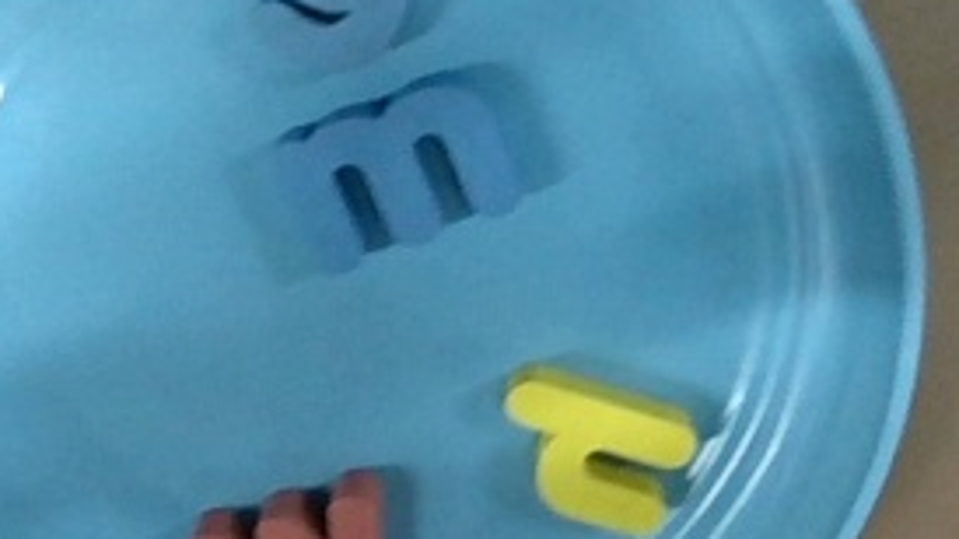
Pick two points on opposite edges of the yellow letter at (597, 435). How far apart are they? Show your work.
Actual size ≈ 2.5 cm
Edges: (572, 520), (613, 386)
Size in the image = sqrt((613 - 572)^2 + (520 - 386)^2) = 140 px
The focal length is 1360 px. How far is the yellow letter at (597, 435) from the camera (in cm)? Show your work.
Distance from the camera = focal length * actual size / size in the image = 1360 * 2.5 / 140 = 24.3 cm
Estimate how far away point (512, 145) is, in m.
0.216
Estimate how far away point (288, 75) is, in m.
0.214
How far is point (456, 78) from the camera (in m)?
0.213
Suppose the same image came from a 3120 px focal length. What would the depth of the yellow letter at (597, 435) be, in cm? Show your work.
Distance from the camera = focal length * actual size / size in the image = 3120 * 2.5 / 140 = 55.7 cm
